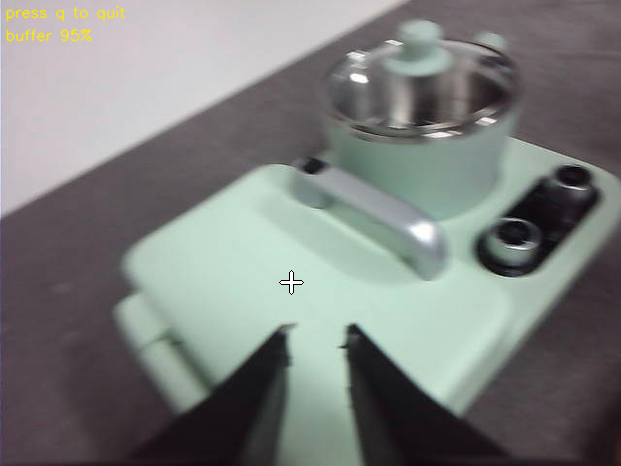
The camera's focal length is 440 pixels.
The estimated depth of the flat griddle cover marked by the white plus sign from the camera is 30.8 cm.
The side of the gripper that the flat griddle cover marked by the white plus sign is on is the left.
